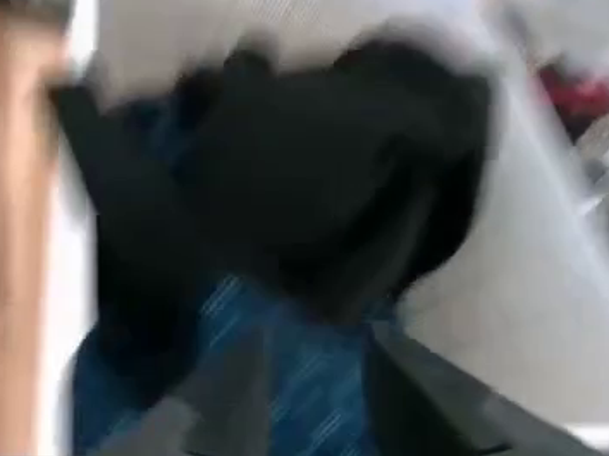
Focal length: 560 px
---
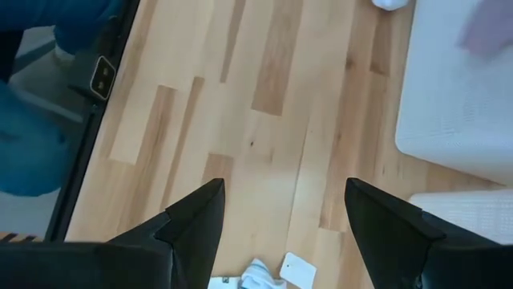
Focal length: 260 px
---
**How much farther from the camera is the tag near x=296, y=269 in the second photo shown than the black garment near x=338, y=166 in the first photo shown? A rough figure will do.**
5 inches

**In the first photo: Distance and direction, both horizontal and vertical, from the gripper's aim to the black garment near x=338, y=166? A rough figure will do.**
right by 1 inch, up by 0 inches

